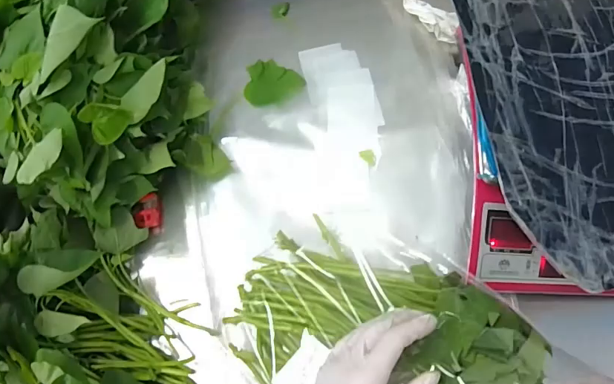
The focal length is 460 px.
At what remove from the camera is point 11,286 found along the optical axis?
0.362 m

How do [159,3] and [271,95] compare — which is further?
[271,95]

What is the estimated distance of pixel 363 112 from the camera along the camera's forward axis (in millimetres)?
513

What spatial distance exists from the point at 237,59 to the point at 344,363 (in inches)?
16.16

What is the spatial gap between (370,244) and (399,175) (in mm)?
81

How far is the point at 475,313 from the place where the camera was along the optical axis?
1.096ft

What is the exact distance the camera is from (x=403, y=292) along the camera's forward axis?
39.6cm

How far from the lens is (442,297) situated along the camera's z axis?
0.363 metres

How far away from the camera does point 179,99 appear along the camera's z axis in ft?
1.648

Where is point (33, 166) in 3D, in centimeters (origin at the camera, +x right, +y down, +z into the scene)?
(-24.3, -3.1, 35.2)

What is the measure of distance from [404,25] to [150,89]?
1.093 ft

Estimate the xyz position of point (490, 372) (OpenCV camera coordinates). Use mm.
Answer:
(134, 131, 295)

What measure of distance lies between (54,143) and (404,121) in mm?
362

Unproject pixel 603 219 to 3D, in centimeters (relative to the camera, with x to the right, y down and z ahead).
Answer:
(26.1, 1.6, 34.2)

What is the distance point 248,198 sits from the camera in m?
0.486

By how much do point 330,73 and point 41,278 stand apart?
39.3cm

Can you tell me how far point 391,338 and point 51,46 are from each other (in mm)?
391

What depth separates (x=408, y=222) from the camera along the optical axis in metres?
0.456

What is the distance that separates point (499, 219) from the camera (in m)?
0.400
